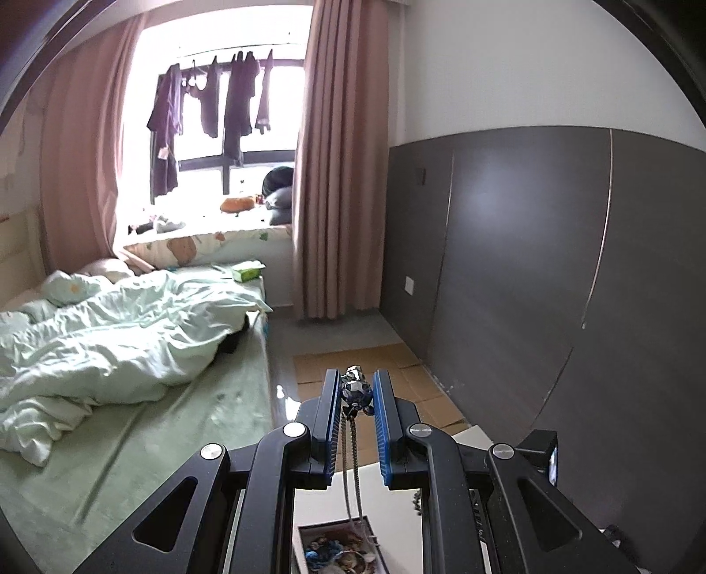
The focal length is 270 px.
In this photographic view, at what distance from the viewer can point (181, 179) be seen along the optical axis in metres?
1.96

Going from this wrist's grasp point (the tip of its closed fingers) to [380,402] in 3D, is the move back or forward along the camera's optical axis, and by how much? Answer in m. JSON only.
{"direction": "back", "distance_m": 0.037}

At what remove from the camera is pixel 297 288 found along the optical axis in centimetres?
166.9

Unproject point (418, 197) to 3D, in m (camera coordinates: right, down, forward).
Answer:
(0.334, -0.574, 1.320)

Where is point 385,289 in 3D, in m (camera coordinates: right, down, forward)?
(0.205, -0.117, 1.843)

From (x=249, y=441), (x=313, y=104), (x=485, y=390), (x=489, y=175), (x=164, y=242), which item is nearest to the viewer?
(x=249, y=441)

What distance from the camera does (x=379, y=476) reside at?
0.43m

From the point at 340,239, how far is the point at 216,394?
1223mm

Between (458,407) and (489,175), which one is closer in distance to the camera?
(489,175)

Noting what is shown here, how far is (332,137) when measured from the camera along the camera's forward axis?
1.32 metres

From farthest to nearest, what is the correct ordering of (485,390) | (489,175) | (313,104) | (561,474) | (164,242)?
1. (164,242)
2. (313,104)
3. (485,390)
4. (489,175)
5. (561,474)

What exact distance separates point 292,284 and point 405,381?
0.90 meters

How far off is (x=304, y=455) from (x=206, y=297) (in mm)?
867

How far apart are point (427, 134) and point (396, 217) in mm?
552

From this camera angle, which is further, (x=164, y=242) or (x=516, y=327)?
(x=164, y=242)

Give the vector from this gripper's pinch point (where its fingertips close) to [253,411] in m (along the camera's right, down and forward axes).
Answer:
(-0.236, 0.206, 0.435)

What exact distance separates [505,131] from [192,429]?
1.26m

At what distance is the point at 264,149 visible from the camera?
6.969 ft

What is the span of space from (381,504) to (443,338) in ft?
3.17

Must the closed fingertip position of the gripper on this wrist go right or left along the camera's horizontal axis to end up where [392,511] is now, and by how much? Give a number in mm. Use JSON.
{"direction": "right", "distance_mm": 64}

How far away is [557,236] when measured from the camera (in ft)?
1.98

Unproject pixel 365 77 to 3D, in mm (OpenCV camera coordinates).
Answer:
(60, -1400, 1215)

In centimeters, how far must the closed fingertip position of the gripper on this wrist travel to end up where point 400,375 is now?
129.3

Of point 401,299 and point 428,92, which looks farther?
point 401,299

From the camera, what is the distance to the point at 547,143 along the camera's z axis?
55.0cm

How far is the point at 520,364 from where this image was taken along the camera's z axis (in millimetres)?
788

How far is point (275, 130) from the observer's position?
204.9 centimetres
